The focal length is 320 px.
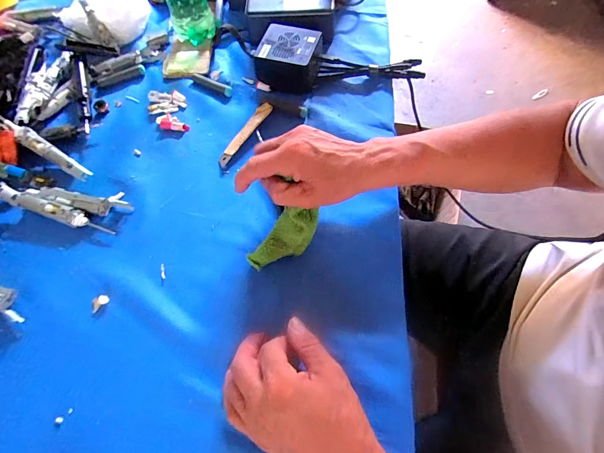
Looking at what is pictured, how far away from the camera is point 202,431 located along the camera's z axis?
11.12 inches

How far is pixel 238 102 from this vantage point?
0.444 metres

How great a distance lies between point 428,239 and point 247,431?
13.79 inches

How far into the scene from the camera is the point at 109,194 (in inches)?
15.19

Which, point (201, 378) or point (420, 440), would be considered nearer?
point (201, 378)

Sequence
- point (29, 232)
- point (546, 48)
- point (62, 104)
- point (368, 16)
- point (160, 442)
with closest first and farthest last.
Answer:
point (160, 442), point (29, 232), point (62, 104), point (368, 16), point (546, 48)

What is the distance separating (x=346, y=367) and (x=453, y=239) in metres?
0.268

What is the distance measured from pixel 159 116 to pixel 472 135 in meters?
0.389

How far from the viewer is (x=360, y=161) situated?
0.303m

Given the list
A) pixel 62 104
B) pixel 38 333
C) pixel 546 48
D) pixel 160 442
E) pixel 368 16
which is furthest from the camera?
pixel 546 48

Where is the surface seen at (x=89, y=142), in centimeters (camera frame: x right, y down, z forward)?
(-27.8, -10.9, 41.6)

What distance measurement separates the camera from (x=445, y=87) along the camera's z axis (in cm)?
125.3

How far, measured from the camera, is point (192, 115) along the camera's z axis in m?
0.438

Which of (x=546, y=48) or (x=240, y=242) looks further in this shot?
(x=546, y=48)

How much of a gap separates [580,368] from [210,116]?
48.6 cm

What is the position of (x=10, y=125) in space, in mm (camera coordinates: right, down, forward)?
(-363, -127, 398)

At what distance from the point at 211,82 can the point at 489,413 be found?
1.852 feet

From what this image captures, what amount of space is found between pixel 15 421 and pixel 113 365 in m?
0.090

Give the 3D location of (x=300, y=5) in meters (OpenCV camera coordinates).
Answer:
(-0.002, -0.340, 0.491)

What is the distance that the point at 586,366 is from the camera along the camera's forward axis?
27.5 cm

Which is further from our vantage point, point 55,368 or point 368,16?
point 368,16

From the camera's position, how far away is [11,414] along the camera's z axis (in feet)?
0.950

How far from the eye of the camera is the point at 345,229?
35.5 centimetres
